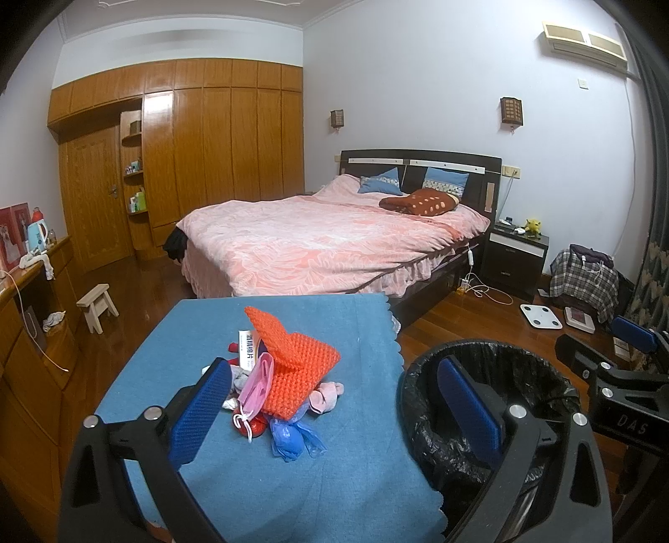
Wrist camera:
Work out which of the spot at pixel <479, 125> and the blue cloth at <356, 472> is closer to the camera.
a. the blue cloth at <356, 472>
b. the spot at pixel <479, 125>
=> a
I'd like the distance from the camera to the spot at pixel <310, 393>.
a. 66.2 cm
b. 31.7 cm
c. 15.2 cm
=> b
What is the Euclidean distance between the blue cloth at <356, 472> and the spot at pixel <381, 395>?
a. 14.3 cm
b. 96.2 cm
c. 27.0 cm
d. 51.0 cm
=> a
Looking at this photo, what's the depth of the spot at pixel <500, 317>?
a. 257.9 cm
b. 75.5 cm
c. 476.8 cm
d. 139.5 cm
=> d
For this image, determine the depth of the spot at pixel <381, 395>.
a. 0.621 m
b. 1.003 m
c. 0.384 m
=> c
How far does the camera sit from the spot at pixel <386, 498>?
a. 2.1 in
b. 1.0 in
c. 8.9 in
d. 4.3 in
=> c
